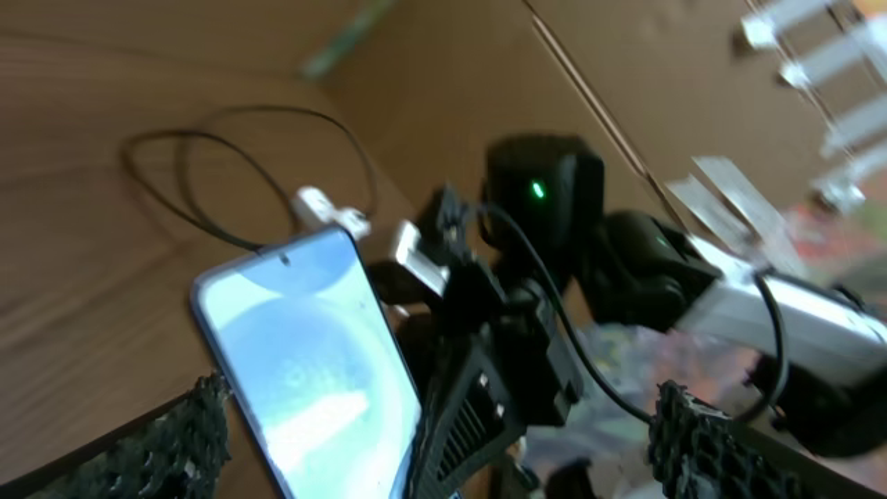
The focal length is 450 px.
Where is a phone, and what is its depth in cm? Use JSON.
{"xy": [287, 309], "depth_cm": 15.7}
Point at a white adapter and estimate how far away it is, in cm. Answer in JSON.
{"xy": [319, 214], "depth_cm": 63.9}
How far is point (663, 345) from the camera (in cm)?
104.3
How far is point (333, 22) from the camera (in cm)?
86.5
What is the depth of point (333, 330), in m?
0.169
